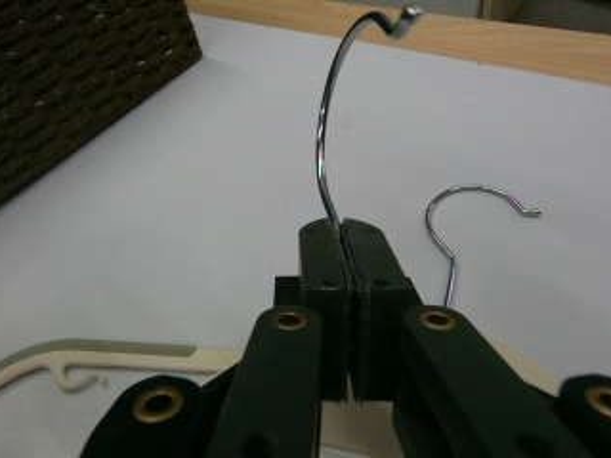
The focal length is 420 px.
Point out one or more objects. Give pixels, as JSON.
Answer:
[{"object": "chrome hook", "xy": [323, 123]}]

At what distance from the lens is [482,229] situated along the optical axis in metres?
0.20

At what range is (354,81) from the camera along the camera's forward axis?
0.991 feet

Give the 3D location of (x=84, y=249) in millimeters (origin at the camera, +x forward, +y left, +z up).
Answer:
(247, 132, -12)

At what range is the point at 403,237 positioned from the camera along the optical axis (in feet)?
0.68

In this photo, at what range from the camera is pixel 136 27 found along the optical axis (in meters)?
0.31

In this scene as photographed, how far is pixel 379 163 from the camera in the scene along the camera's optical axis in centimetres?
24.4

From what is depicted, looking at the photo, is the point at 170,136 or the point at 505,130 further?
the point at 170,136

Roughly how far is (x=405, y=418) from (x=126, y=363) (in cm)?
15.5

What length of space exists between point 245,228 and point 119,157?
132 mm

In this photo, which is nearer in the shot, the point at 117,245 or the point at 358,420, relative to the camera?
the point at 358,420

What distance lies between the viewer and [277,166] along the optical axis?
26.0 cm

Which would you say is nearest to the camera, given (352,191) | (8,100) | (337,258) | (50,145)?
(337,258)

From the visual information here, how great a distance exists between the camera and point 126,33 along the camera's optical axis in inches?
12.19

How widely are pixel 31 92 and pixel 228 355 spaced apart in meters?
0.23

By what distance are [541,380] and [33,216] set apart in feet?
1.00

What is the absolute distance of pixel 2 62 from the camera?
0.841 ft

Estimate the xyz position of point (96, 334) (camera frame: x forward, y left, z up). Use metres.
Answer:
(0.206, 0.105, -0.053)
